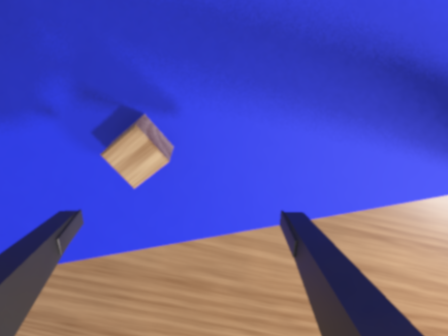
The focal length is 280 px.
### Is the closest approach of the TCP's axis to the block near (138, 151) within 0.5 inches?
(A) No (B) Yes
(A)

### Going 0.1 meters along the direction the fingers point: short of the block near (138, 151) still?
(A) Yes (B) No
(B)

